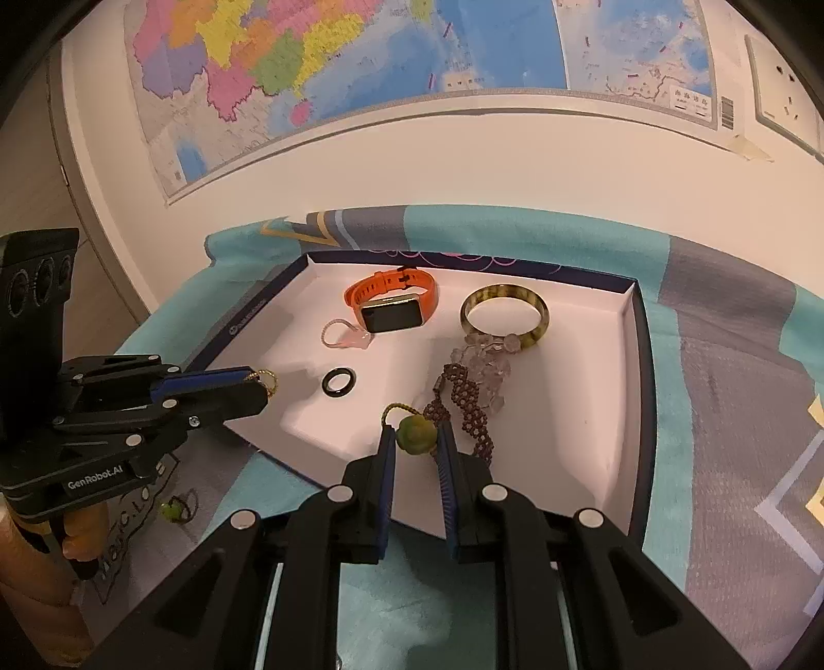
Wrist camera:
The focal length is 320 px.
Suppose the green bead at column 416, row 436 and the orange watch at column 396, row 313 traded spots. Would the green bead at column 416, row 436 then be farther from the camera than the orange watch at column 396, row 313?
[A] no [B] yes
[B] yes
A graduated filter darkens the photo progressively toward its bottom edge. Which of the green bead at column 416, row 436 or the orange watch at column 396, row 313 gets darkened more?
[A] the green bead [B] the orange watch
[A] the green bead
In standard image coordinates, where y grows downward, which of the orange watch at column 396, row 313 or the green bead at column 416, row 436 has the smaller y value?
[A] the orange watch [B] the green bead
[A] the orange watch
